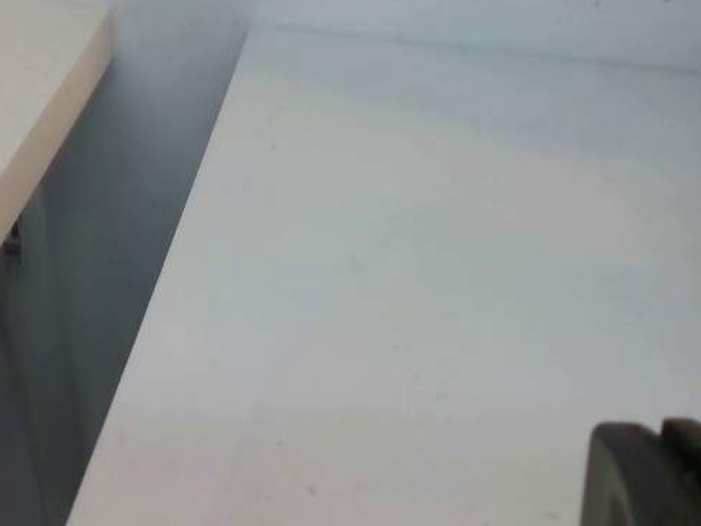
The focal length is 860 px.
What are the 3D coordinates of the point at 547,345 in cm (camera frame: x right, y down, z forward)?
(8.6, 3.6, 38.1)

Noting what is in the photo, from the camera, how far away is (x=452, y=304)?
397mm

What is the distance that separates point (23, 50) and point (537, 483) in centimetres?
42.6

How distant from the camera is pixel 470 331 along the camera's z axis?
1.260 ft

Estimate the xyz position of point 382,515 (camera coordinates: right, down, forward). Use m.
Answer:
(0.011, 0.088, 0.302)

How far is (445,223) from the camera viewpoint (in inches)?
17.62

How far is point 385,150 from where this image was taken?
500 mm

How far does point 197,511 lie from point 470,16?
0.42m

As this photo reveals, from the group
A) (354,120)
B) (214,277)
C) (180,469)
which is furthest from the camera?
(354,120)

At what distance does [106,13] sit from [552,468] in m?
0.46

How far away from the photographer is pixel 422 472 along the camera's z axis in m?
0.32

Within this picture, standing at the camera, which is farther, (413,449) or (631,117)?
(631,117)

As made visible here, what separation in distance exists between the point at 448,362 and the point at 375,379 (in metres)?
0.03

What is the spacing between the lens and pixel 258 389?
343 mm

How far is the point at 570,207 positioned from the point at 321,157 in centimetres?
13.9

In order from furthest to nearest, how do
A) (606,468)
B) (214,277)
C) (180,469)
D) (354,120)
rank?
(354,120) > (214,277) > (180,469) > (606,468)

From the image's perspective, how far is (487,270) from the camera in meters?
0.42

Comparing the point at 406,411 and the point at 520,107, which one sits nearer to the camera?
the point at 406,411

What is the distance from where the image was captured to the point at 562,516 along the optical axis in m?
0.31

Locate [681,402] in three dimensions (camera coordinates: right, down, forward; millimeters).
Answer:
(136, 58, 362)

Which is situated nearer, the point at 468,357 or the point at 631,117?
the point at 468,357

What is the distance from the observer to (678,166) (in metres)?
0.52

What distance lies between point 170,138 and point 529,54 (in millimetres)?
284
